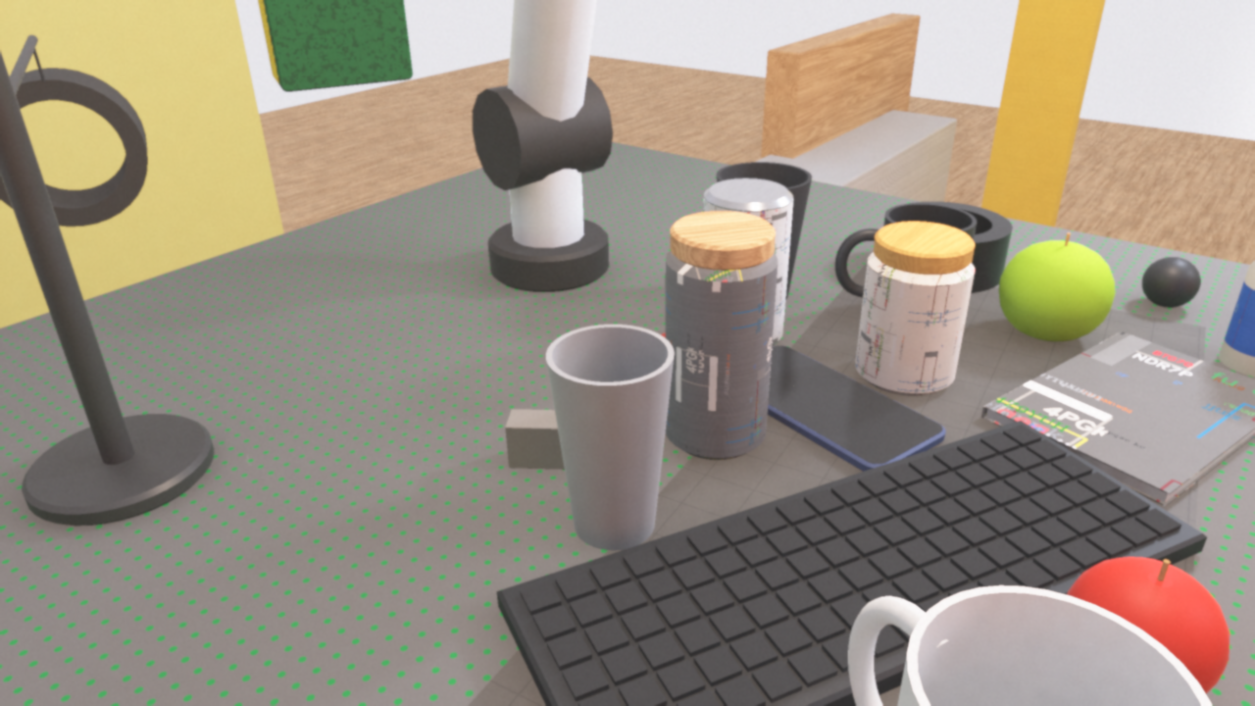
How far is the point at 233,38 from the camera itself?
6.270 feet

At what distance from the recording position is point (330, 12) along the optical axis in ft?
1.54

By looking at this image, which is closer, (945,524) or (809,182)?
(945,524)

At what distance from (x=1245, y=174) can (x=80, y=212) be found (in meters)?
4.29

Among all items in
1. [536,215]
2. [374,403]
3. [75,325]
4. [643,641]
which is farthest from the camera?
[536,215]

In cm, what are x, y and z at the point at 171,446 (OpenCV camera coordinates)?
(-29.1, 6.0, 57.0)

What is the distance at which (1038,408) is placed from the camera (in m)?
0.60

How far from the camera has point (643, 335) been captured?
48.7 centimetres

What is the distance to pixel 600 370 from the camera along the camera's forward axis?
19.70 inches

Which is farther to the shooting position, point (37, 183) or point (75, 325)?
point (75, 325)

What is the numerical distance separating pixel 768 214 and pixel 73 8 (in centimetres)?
160.9

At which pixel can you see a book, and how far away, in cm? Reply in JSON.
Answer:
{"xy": [1138, 413], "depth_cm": 59.6}

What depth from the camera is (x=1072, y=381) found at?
0.63 m

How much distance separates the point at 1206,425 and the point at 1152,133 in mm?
4389

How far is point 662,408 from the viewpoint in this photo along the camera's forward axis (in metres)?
0.46

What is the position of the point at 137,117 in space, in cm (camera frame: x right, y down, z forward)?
(-36.6, -17.6, 66.8)

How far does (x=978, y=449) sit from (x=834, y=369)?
0.15 m

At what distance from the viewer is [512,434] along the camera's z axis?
55.5cm
